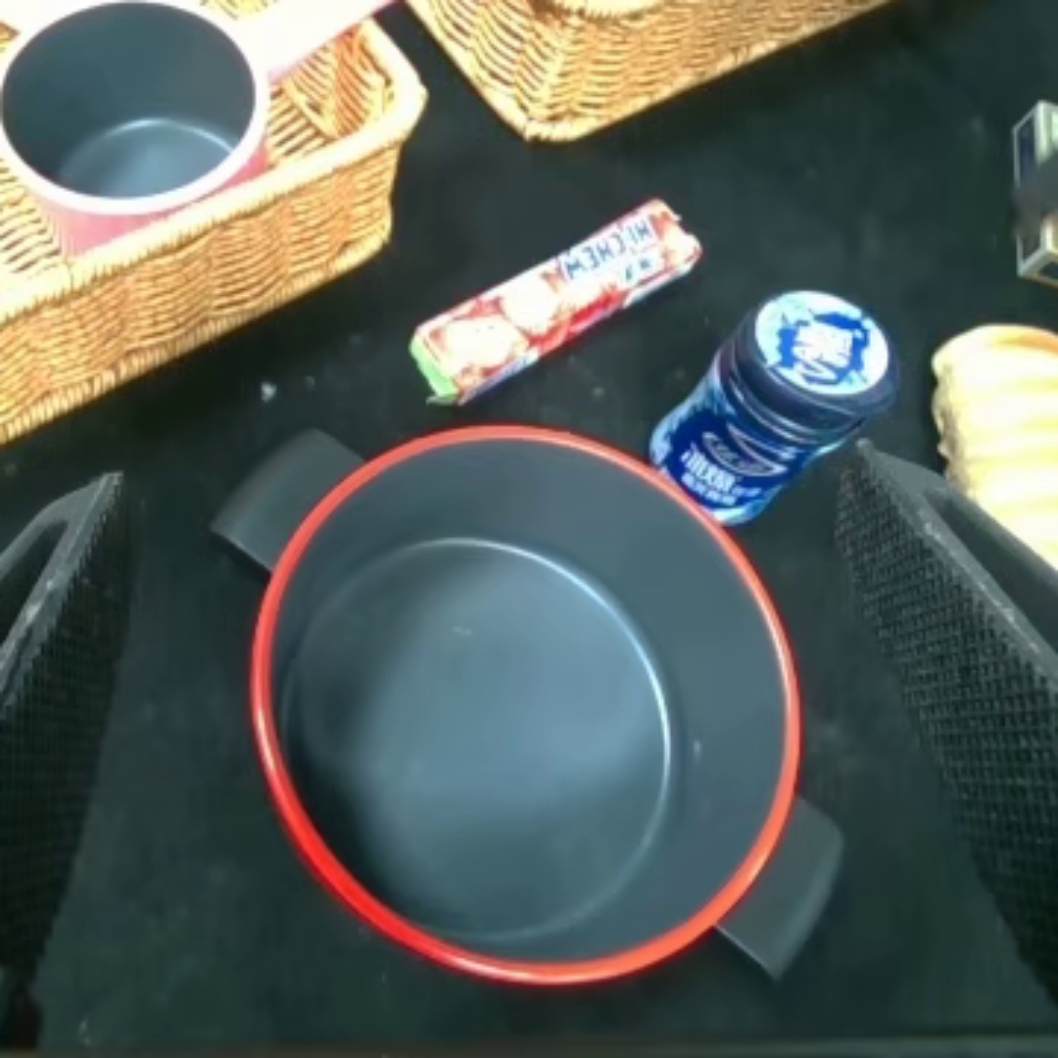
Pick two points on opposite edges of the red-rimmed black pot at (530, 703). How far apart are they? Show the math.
Physical size ≈ 14.5 cm
Opposite edges: (512, 427), (544, 982)
Size in the image = sqrt((544 - 512)^2 + (982 - 427)^2) = 556 px
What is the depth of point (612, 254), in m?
0.369
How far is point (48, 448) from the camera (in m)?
0.319
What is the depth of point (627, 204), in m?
0.405
